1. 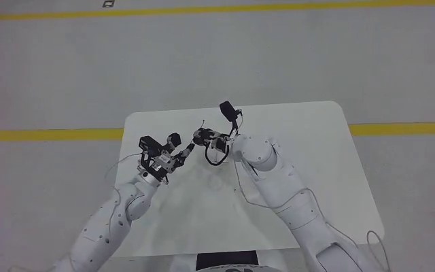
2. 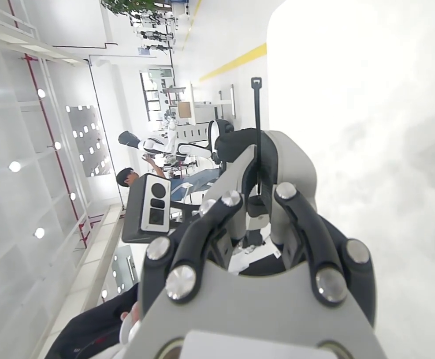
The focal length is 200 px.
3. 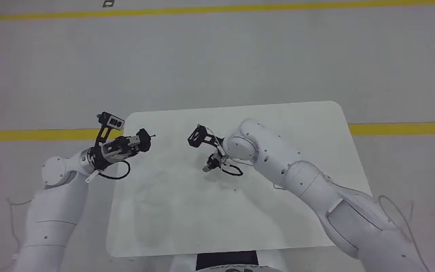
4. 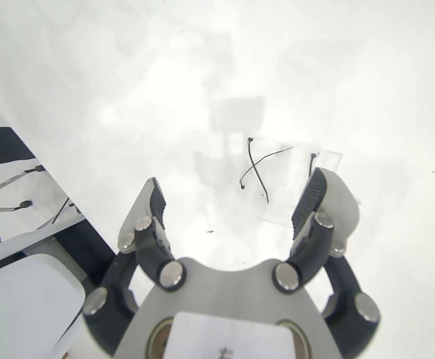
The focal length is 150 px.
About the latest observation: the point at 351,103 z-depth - 0.5 ft.
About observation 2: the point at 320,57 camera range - 0.9 ft.
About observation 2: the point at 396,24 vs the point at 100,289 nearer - The point at 396,24.
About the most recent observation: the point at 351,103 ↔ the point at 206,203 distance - 0.7 ft.
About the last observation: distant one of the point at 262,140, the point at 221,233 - The point at 221,233.
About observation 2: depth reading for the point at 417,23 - 0.4 ft.
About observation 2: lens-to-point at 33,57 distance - 16.9 ft.
